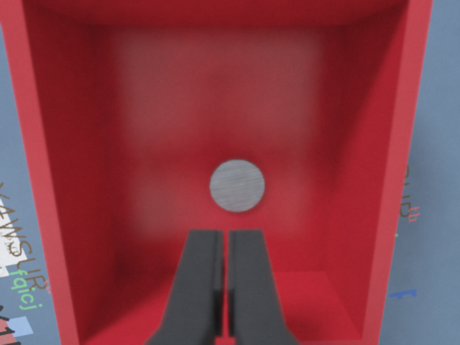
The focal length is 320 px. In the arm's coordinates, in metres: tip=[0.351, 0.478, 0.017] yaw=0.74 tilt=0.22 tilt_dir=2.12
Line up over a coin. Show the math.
Coin: pixel (237, 185)
Spot straight below the gripper: (224, 192)
Gap right in the image ≈ 0.006 m
Gap up in the image ≈ 0.003 m
Image right, in the arm's axes = (cos(yaw), sin(yaw)) = (cos(0.74), sin(0.74)) = (0.738, 0.674)
Image up, in the arm's axes = (-sin(yaw), cos(yaw)) = (-0.674, 0.738)
Move = gap right · image right + gap up · image up = 0.006 · (0.738, 0.674) + 0.003 · (-0.674, 0.738) = (0.002, 0.006) m
Goal = tip + move = (0.351, 0.478) + (0.002, 0.006) = (0.353, 0.484) m
Distance to move = √(0.002² + 0.006²) = 0.006 m
Lined up before the move (within 0.02 m)? 0.006 < 0.02, so yes
